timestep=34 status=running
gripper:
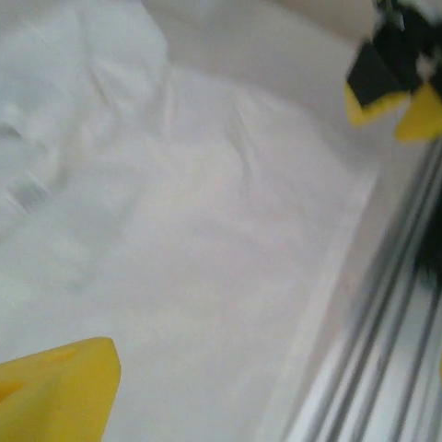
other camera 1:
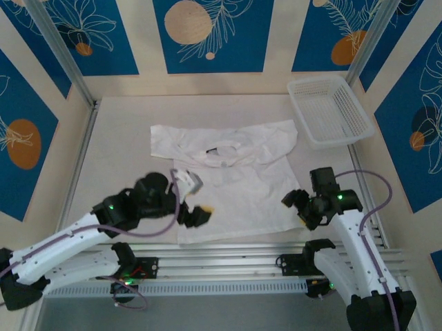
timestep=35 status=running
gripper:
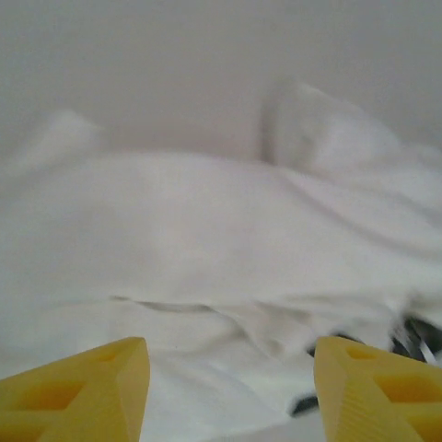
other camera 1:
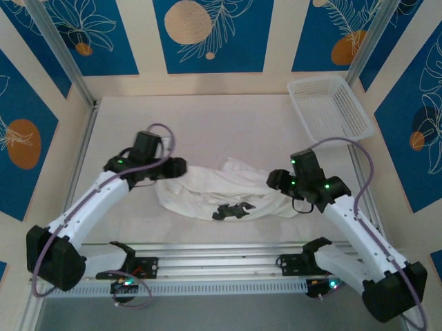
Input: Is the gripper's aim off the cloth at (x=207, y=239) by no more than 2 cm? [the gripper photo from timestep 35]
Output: no
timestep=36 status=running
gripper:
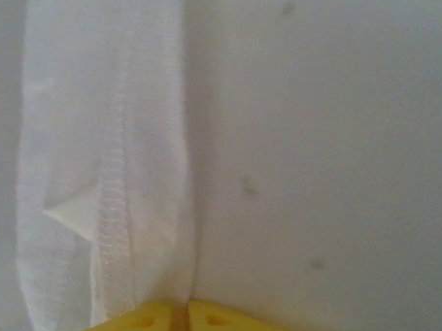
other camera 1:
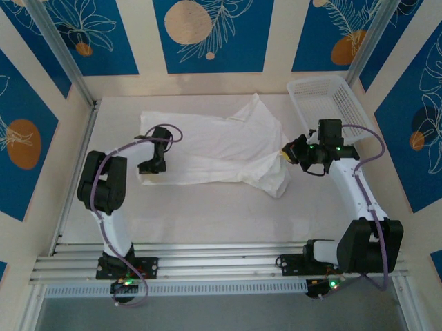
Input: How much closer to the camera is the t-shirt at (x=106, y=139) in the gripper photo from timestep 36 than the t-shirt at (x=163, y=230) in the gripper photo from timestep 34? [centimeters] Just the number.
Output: 25.7
